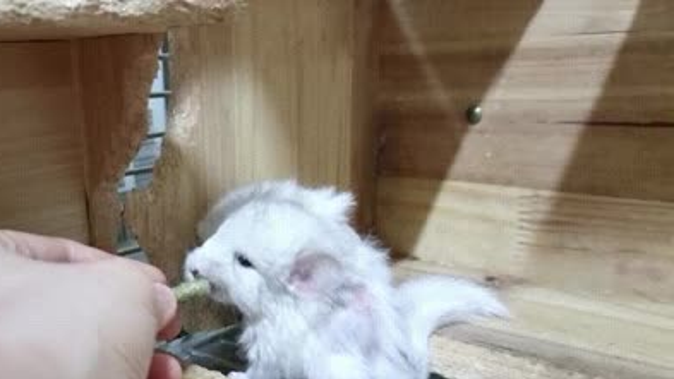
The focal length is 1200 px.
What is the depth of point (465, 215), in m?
0.595
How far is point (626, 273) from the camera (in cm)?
54.2
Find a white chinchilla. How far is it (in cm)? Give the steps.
Position in the image: (323, 297)
Edge pixels: (199, 225), (426, 359)
Size in pixels = sqrt((426 - 199)**2 + (359 - 225)**2) = 264 px
True size ~ 11.0 cm
Distance = focal length * true size / size in pixels = 1200 * 11.0 / 264 = 50.0 cm
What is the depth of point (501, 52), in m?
0.569
